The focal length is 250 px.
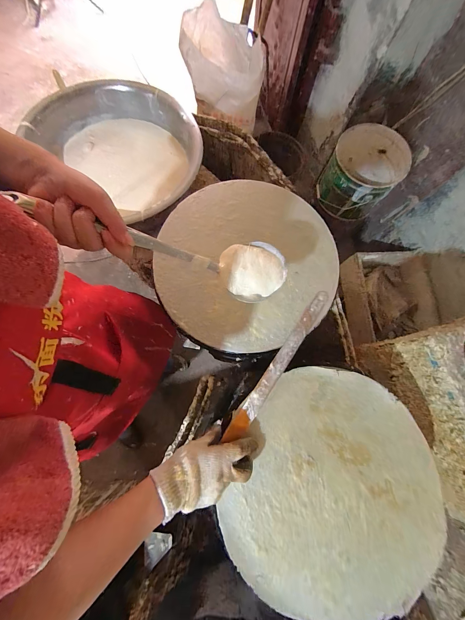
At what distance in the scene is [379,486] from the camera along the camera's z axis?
43.1 cm

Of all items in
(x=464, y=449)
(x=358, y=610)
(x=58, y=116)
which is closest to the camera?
(x=358, y=610)

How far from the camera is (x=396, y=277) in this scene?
4.320ft

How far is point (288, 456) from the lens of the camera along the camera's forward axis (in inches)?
17.06

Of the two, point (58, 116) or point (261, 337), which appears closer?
point (261, 337)

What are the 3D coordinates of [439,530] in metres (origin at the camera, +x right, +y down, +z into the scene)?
(0.342, 0.365, 0.411)

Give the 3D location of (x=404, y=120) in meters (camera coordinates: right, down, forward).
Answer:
(0.711, -0.782, 1.028)

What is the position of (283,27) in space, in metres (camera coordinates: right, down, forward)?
(0.264, -1.476, 1.300)

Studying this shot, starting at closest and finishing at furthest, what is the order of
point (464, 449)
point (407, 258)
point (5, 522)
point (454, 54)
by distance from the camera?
point (5, 522) → point (464, 449) → point (454, 54) → point (407, 258)

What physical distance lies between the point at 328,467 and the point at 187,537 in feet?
1.561

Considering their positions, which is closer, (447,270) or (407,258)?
(447,270)

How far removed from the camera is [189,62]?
0.936 meters

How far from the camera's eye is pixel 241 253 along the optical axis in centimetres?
36.8

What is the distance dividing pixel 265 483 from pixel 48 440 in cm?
34.9

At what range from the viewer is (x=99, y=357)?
1.382 ft

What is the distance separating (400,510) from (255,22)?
2.671 m

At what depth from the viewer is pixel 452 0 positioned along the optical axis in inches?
32.92

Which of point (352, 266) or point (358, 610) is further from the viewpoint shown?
point (352, 266)

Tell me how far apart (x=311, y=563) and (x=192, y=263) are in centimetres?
55.0

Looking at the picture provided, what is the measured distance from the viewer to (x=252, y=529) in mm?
409

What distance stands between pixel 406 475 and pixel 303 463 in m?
0.181

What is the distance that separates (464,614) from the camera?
2.183 ft

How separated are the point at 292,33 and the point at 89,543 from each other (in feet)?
6.603
